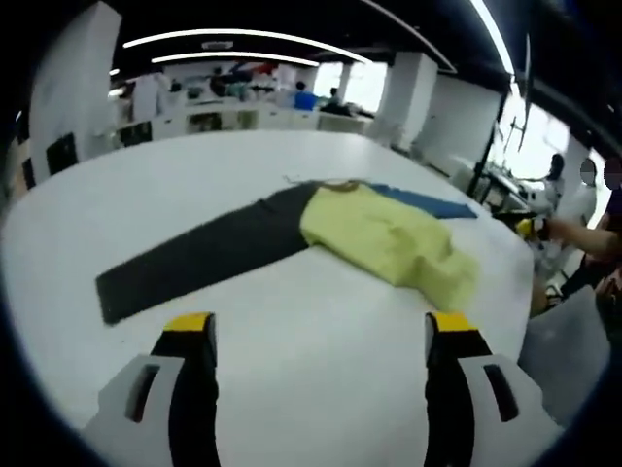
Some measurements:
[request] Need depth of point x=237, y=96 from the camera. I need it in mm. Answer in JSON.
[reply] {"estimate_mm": 4231}
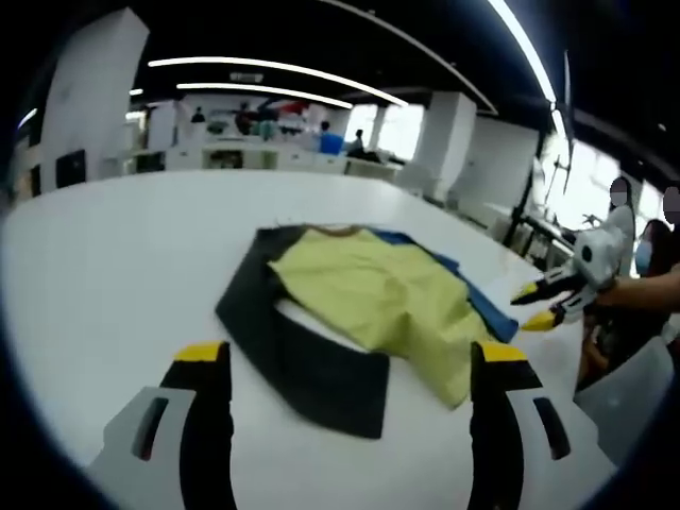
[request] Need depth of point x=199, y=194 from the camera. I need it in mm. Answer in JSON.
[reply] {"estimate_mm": 502}
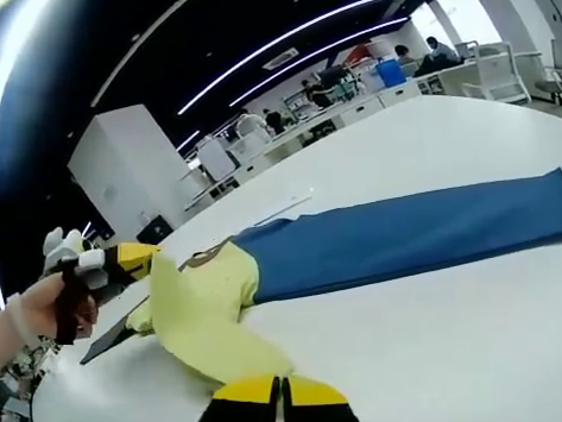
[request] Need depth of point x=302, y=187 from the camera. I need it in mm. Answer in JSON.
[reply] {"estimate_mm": 500}
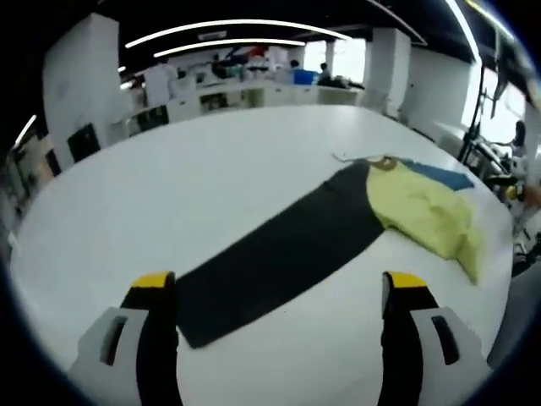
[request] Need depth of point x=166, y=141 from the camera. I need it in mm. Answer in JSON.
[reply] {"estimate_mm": 518}
